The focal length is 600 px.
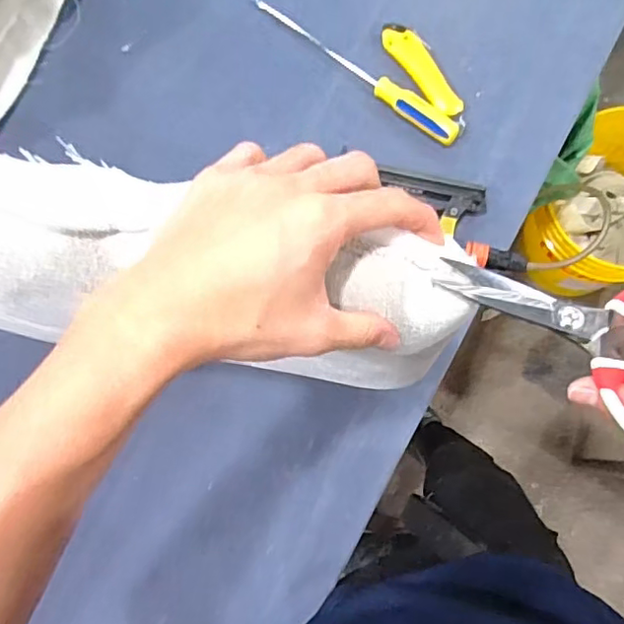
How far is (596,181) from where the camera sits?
1321mm

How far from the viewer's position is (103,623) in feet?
2.24

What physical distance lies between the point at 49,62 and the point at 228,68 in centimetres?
22.1

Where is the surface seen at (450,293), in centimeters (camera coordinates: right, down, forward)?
(7.7, -1.0, 32.4)

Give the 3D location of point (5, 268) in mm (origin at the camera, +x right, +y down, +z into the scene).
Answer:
(-179, -23, 384)

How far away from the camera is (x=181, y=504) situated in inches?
27.74

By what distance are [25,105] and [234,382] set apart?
42.7 cm

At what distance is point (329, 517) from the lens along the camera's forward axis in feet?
2.21

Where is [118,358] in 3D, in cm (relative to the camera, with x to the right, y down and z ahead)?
(-8.2, 2.1, 26.8)

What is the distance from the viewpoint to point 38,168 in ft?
1.09

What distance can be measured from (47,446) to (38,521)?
3.5 centimetres

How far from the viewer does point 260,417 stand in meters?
0.70

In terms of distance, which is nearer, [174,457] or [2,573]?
[2,573]

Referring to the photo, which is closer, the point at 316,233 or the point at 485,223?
the point at 316,233

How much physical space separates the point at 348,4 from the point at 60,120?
1.251 ft

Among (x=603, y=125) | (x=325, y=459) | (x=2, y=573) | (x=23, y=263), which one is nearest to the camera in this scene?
(x=2, y=573)

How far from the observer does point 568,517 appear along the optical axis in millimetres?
1396

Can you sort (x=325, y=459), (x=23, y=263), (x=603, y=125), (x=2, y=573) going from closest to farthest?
(x=2, y=573) < (x=23, y=263) < (x=325, y=459) < (x=603, y=125)

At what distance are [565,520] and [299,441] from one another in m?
1.03

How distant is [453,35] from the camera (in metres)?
0.77

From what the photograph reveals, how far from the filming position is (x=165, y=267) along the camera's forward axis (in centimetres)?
27.8

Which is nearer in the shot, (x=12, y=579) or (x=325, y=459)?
(x=12, y=579)

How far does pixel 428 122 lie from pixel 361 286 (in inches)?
18.41
